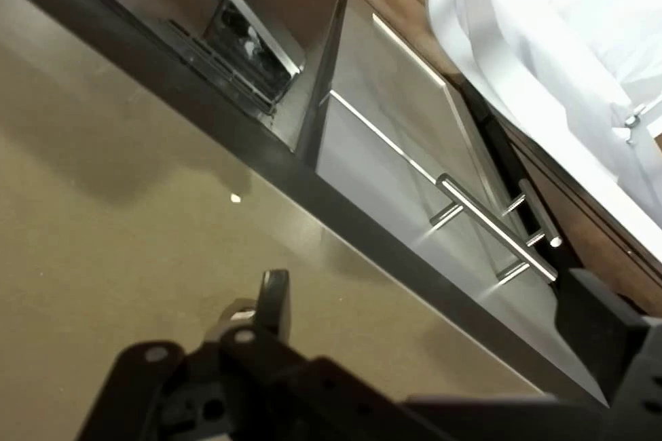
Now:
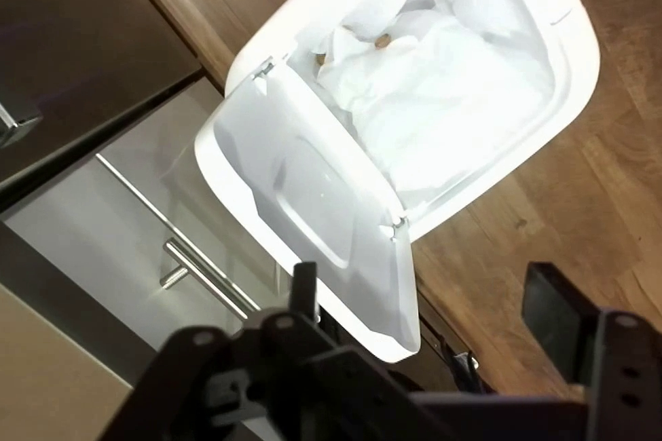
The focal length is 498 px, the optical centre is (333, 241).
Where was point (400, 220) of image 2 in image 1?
[634, 118]
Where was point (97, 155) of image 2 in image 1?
[331, 91]
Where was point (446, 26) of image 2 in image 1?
out of view
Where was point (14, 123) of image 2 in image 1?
[298, 70]
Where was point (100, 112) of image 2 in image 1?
[310, 44]
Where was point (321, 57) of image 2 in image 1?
out of view
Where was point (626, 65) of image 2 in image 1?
out of view
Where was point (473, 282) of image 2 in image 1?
hidden
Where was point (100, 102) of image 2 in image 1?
[306, 33]
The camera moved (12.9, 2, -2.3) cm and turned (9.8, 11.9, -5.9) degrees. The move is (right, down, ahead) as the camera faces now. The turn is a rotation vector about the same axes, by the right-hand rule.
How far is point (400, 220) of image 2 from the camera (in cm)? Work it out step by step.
Match in image 1: (634, 118)
Lens distortion: small
With the camera's turn undone = (634, 118) rotated by (-9.8, -11.9, 5.9) degrees = (508, 236)
Shift in x = 508 − 400 = 108 px
Pixels from centre = 508 − 333 = 175 px
Depth = (focal length × move right − pixels from centre × move ahead) ÷ shift = (498 × 12.9 − 175 × (-2.3)) ÷ 108 = (6424.2 − (-402.5)) ÷ 108 = 6826.7 ÷ 108 = 63.2 cm
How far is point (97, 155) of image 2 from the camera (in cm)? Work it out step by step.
Match in image 1: (331, 91)
Lens distortion: small
With the camera's turn undone = (331, 91) rotated by (-9.8, -11.9, 5.9) degrees = (239, 174)
Shift in x = 239 − 97 = 142 px
Pixels from centre = 239 − 333 = -94 px
Depth = (focal length × move right − pixels from centre × move ahead) ÷ shift = (498 × 12.9 − (-94) × (-2.3)) ÷ 142 = (6424.2 − 216.2) ÷ 142 = 6208 ÷ 142 = 43.7 cm
